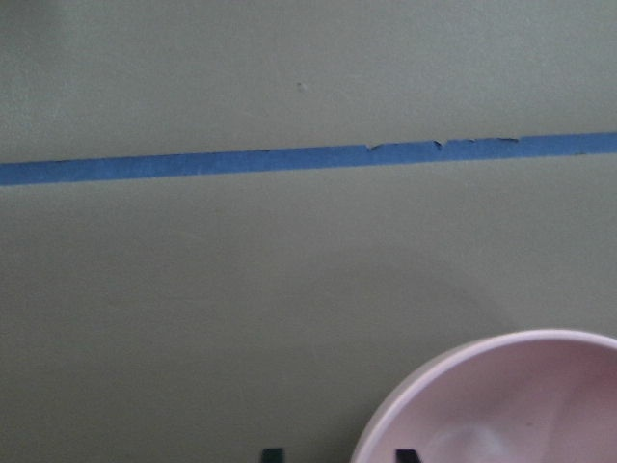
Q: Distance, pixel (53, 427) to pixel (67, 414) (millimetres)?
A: 8 mm
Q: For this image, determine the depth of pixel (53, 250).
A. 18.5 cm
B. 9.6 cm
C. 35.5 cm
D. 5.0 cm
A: A.
